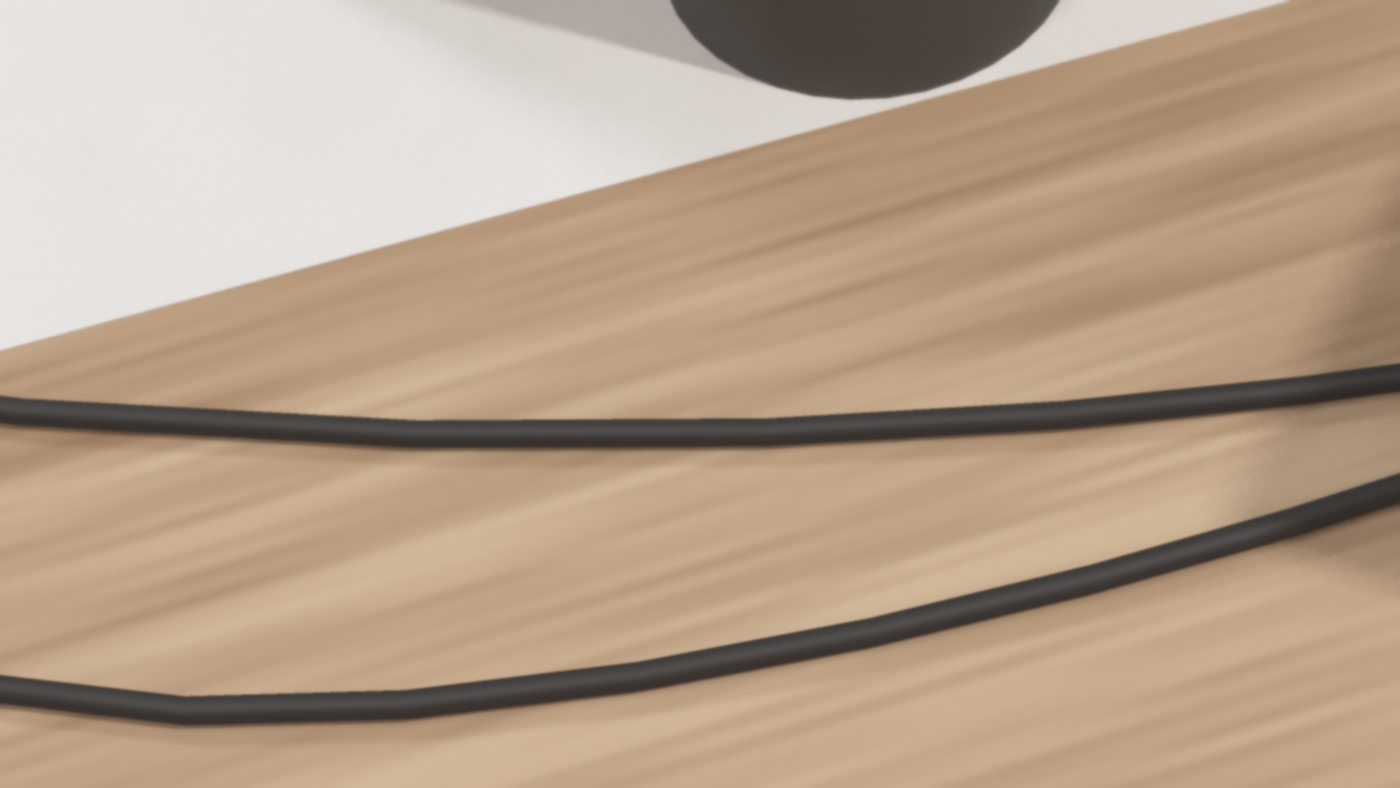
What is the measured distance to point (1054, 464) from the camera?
40.9 centimetres

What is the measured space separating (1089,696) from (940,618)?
0.020 metres

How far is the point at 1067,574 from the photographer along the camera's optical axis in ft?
1.294

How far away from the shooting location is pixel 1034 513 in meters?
0.405

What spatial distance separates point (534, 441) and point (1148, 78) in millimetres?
101

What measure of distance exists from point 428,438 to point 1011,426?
75 mm

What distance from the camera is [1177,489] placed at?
1.329 feet

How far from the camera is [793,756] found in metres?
0.388

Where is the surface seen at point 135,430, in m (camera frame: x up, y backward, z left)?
(-0.005, -0.423, 0.074)

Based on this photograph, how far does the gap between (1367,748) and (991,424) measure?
63mm

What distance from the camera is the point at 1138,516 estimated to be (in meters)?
0.403

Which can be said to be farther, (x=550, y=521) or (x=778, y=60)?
(x=778, y=60)

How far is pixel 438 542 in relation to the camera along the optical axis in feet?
1.347

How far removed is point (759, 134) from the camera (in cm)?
44.5

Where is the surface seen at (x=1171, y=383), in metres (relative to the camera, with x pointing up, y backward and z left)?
(0.001, -0.415, -0.060)

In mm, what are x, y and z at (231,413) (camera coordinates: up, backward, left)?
(-3, -421, 61)

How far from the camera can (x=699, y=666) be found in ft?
1.286

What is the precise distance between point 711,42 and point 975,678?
0.354ft

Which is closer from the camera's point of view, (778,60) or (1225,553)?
(1225,553)

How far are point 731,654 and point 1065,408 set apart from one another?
5.4cm

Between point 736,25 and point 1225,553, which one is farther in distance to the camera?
point 736,25
